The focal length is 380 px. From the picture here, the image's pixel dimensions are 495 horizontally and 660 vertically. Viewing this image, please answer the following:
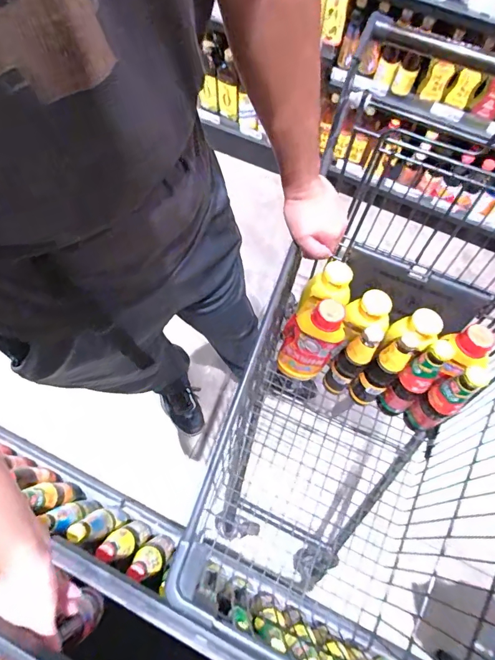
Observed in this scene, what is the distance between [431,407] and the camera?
72.3cm

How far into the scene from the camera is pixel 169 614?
2.003 ft

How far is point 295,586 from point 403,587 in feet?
0.591

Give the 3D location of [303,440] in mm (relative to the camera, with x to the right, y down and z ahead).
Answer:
(117, 228, 799)

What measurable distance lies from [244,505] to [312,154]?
61.3 centimetres

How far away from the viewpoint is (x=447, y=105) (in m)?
1.145

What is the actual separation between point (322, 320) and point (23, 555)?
0.515 meters

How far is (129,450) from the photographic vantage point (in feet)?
3.887

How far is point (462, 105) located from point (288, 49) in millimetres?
1064

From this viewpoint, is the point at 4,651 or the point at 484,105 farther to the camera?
the point at 484,105

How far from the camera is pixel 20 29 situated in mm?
190

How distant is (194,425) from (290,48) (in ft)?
3.379

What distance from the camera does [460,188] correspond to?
1278 millimetres

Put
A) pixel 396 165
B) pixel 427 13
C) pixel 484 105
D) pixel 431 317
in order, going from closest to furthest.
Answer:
pixel 431 317
pixel 427 13
pixel 484 105
pixel 396 165

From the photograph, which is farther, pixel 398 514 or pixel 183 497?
pixel 183 497

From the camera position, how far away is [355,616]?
0.645m

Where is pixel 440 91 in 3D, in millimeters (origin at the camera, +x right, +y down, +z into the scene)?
(568, -702, 1134)

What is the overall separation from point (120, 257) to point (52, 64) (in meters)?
0.189

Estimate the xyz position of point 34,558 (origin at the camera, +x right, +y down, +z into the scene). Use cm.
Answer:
(-21.5, 23.0, 38.9)

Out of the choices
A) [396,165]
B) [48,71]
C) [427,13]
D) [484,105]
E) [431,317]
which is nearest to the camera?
[48,71]

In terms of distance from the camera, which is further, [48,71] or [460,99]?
[460,99]

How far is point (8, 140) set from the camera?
0.746ft

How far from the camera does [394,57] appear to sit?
1.110 metres
